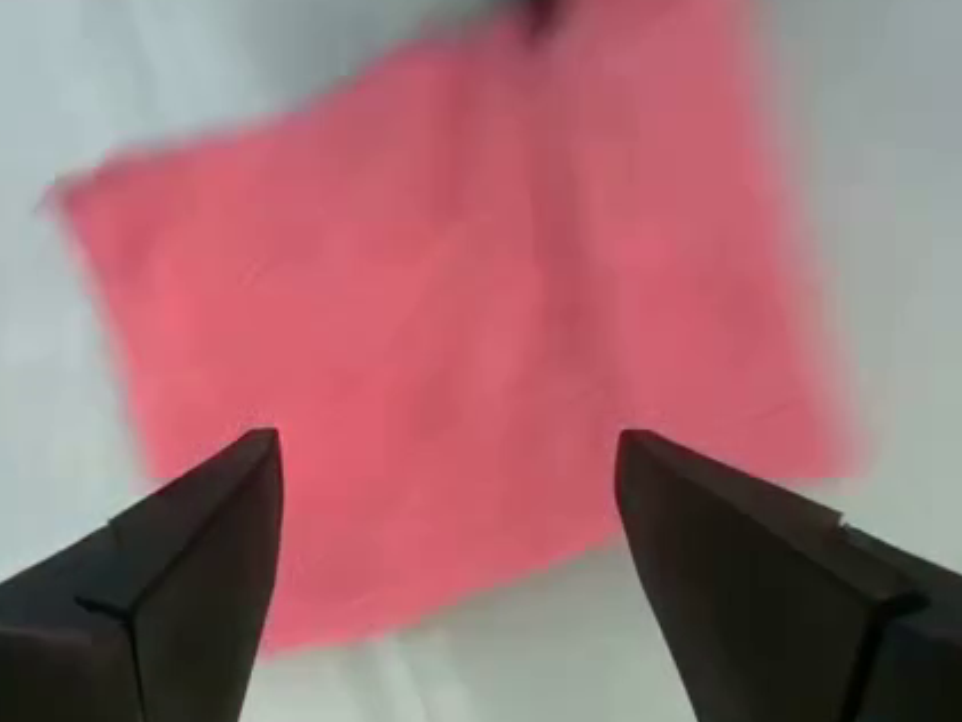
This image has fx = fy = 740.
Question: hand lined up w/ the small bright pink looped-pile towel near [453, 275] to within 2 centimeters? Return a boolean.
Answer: true

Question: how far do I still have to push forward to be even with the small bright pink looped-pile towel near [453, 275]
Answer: around 9.1 centimeters

